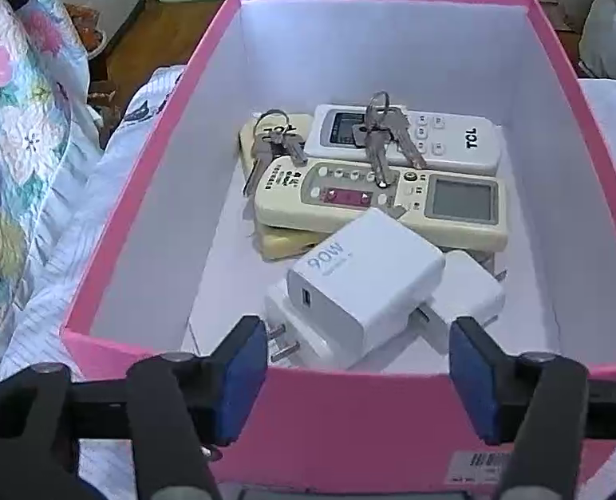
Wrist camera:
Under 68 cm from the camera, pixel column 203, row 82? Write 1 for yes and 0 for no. 1
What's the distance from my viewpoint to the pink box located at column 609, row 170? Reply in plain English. 22.8 cm.
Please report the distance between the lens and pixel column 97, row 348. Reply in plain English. I'd estimate 18.0 cm.
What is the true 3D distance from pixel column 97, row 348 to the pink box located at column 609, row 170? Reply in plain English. Just about 21.1 cm.
